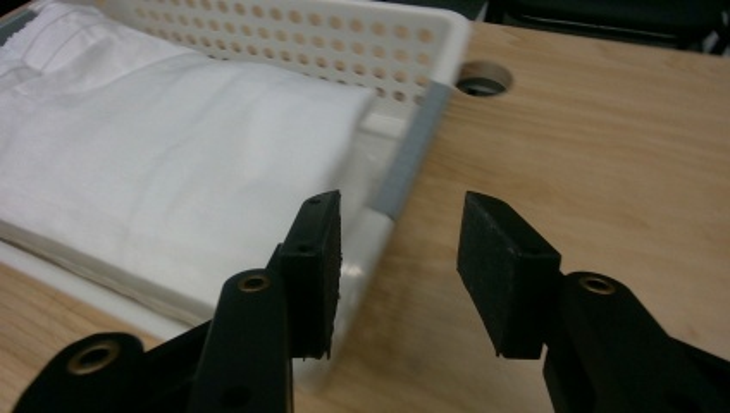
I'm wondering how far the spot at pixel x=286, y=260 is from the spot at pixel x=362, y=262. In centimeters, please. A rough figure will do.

approx. 6 cm

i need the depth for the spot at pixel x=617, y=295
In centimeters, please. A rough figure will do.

approx. 6 cm

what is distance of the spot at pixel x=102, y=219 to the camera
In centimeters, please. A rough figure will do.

approx. 17 cm

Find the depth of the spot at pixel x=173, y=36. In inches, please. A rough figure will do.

approx. 12 in

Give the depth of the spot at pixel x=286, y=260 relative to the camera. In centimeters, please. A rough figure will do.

approx. 7 cm

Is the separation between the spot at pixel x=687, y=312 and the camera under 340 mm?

yes

